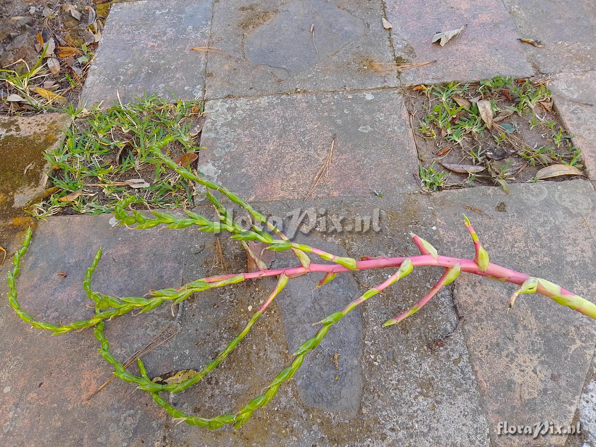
distance from camera to the dried leaf with holes at (558,171)? Answer: 82.1 cm
In the real world, how long is the gray paving stone at (305,141)? Answer: 39.6 cm
what length is the fallen leaf at (175,377) Answer: 6.5 cm
What's your best estimate of how long the dried leaf with holes at (558,171) is? Answer: 8.5 cm
